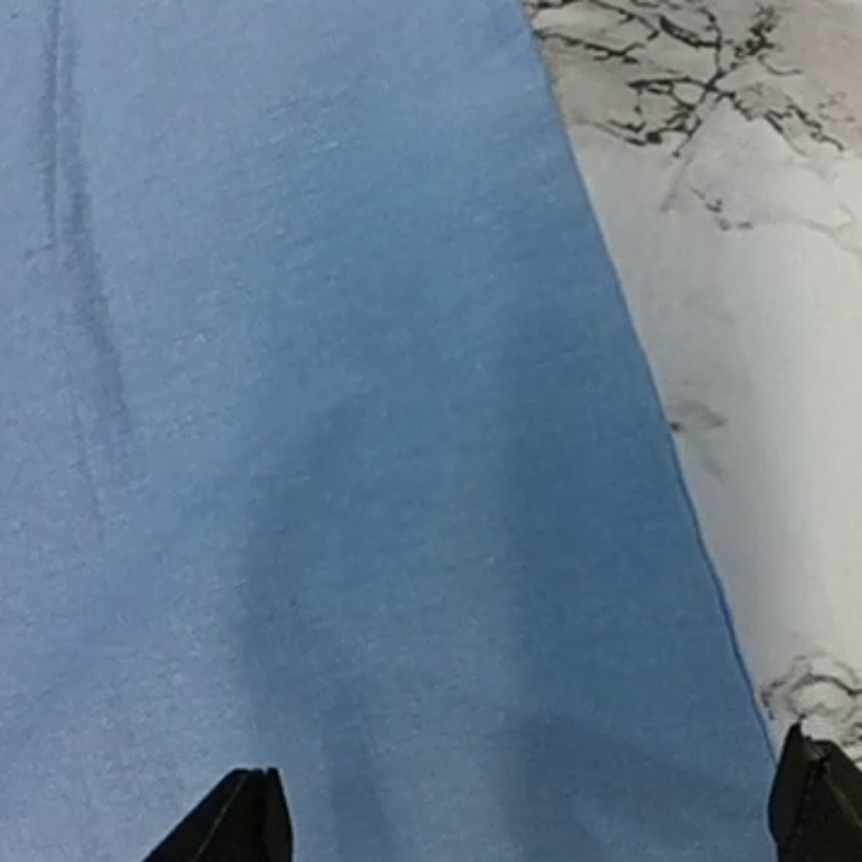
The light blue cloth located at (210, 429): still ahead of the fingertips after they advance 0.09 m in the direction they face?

No

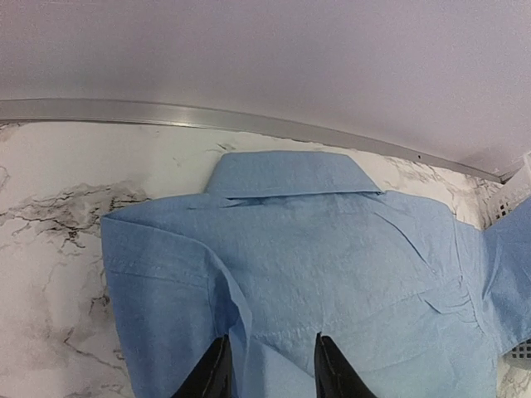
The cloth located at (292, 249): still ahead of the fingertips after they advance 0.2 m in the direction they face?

No

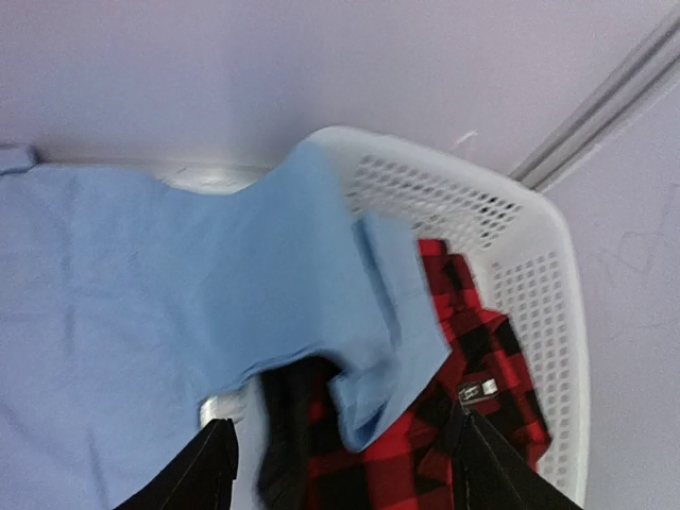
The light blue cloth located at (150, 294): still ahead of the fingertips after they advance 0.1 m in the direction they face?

Yes

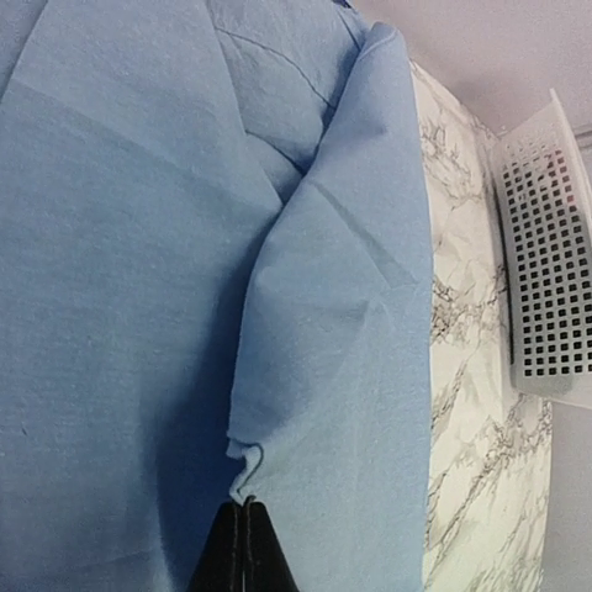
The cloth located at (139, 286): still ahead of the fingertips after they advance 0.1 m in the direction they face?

No

